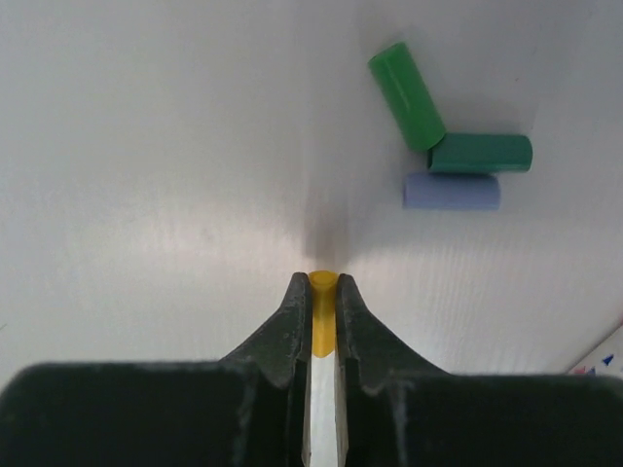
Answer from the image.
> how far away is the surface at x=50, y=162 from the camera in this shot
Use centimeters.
15.1
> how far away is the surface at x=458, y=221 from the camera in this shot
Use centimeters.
14.3
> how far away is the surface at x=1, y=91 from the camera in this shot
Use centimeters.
14.1
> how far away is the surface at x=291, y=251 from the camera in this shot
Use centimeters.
15.6
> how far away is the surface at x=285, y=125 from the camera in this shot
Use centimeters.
13.5
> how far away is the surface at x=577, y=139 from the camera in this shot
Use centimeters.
12.6
